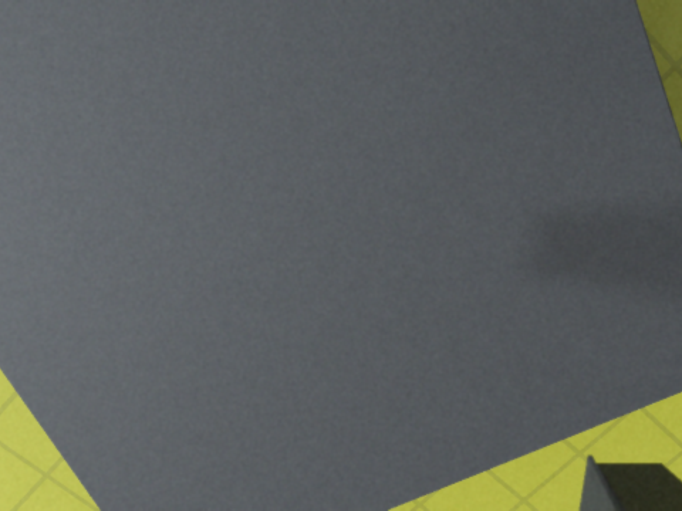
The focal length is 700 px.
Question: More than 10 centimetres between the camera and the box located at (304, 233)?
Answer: yes

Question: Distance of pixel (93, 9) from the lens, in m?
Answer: 0.159

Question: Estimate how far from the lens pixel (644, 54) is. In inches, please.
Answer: 6.5

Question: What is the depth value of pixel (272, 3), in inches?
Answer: 6.3

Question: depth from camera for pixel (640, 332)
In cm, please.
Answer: 18.8

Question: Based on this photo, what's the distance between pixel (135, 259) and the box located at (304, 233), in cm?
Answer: 4.3

